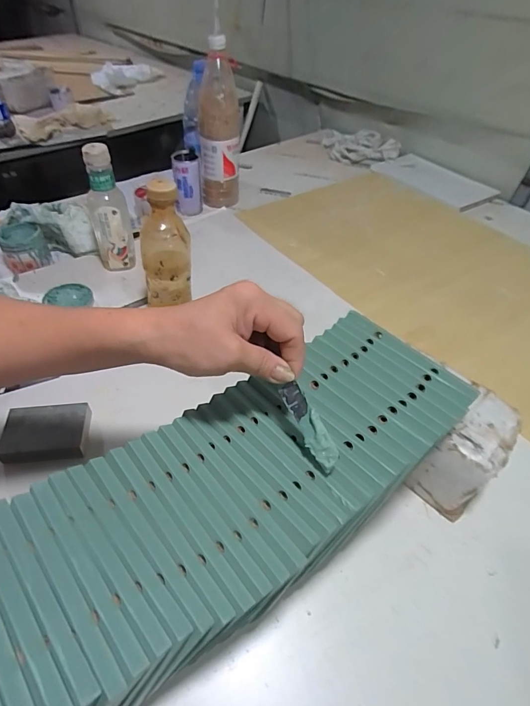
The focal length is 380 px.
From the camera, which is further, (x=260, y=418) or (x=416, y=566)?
(x=416, y=566)

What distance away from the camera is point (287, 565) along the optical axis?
0.811ft

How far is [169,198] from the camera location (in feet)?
1.631

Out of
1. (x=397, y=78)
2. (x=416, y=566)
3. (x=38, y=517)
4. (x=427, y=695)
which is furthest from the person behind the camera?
(x=397, y=78)

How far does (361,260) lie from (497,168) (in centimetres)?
49.6

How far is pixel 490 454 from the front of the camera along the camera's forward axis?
0.382 m

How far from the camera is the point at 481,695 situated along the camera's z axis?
0.323 m

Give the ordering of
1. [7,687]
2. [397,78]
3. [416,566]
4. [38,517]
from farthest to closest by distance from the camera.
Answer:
[397,78] → [416,566] → [38,517] → [7,687]

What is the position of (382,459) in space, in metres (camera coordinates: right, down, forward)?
(0.090, 0.087, 0.308)

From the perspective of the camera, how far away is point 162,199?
1.630 feet

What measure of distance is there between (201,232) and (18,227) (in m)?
0.362

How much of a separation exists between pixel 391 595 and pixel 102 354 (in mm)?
358

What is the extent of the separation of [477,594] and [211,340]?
37.0cm

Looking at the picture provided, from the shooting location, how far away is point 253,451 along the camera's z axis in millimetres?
304

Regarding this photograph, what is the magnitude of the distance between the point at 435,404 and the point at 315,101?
4.464 ft

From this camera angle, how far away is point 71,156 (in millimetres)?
1264

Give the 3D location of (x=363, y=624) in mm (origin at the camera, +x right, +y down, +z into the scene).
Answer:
(90, 262, 352)

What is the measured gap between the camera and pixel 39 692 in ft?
0.601

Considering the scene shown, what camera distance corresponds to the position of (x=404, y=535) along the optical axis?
0.414 meters

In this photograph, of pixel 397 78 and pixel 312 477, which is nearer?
pixel 312 477

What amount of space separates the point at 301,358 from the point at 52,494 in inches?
8.32

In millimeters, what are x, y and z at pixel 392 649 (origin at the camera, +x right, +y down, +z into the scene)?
(113, 274, 340)

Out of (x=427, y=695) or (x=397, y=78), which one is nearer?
(x=427, y=695)
